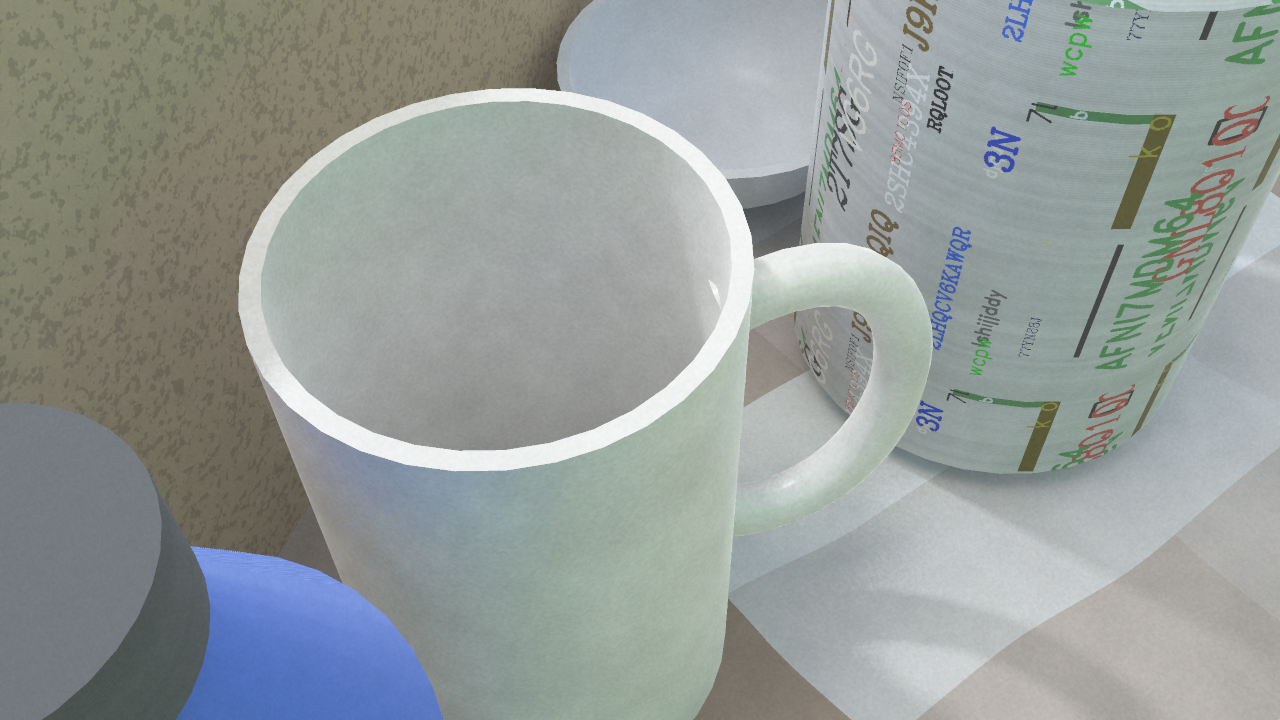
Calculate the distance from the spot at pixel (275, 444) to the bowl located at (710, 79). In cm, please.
16.6 centimeters

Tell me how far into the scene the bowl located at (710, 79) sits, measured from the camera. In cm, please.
36.3 centimeters

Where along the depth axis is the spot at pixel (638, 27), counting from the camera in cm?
35.6 centimeters

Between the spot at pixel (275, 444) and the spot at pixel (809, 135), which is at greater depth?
the spot at pixel (809, 135)

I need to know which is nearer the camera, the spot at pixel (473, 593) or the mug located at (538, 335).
the spot at pixel (473, 593)

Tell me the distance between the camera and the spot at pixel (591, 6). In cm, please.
34.4 centimeters

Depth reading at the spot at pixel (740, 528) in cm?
24.8 centimeters

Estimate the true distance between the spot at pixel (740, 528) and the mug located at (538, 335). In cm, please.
5.3 centimeters

